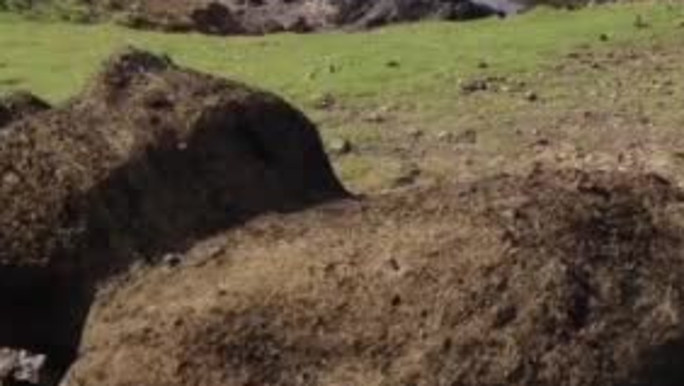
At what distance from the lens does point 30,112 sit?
8120 mm

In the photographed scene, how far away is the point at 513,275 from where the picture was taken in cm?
610

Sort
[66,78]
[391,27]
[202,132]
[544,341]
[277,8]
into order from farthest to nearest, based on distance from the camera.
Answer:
[277,8]
[391,27]
[66,78]
[202,132]
[544,341]

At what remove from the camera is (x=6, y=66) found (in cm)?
1590

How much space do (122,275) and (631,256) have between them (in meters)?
2.27

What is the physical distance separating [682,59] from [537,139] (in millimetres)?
2862

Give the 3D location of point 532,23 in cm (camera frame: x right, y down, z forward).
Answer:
(199, -178, 1835)

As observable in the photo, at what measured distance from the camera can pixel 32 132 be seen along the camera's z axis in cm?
772

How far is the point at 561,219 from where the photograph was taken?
6320mm

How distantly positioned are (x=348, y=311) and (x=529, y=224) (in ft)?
2.37

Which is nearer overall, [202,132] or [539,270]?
[539,270]

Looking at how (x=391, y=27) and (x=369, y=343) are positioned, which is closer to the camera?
(x=369, y=343)

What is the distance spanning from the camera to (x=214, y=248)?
701 centimetres

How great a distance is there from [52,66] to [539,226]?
1018 cm

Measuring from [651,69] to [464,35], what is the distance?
2.75 m

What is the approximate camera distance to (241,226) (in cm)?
725

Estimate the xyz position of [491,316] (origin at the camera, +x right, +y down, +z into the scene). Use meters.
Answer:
(0.51, 0.42, 6.01)

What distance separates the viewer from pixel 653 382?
227 inches

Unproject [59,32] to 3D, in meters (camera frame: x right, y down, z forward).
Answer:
(-2.80, -1.60, 17.79)

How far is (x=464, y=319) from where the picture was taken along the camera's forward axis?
238 inches

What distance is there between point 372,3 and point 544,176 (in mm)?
17794

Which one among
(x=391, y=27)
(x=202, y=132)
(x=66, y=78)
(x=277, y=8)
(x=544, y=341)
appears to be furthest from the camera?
(x=277, y=8)

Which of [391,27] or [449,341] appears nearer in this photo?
[449,341]
